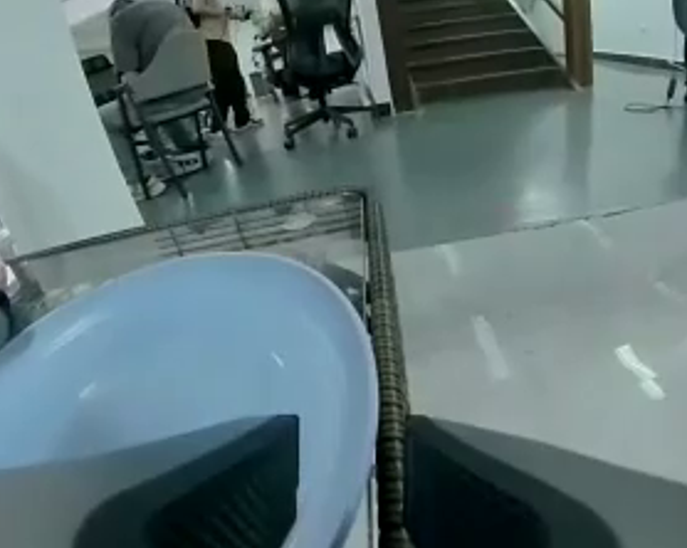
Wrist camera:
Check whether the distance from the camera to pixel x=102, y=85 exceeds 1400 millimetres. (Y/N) Y.
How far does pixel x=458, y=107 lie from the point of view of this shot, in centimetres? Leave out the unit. 218.7
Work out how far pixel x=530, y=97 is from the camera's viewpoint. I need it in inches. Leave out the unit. 84.4
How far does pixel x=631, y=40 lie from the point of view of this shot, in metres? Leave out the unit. 2.746
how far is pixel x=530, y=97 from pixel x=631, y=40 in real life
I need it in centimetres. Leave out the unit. 213.8
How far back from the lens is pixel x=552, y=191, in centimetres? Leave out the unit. 114.1
